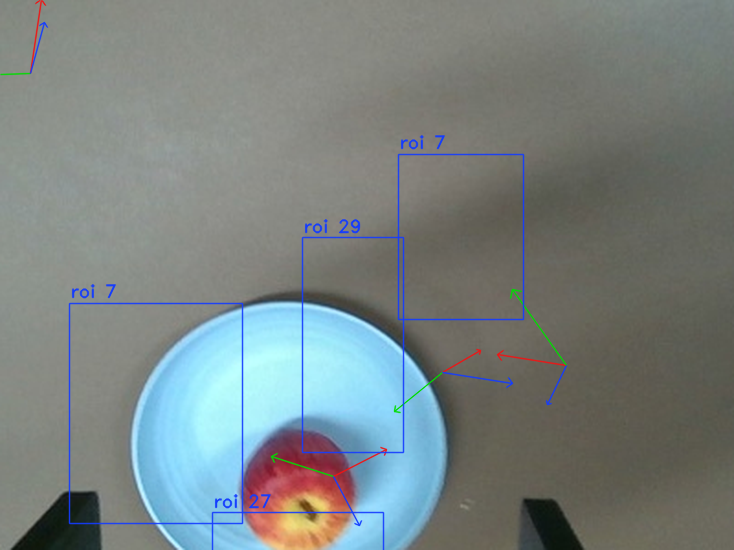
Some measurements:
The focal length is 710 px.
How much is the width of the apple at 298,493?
0.07 m
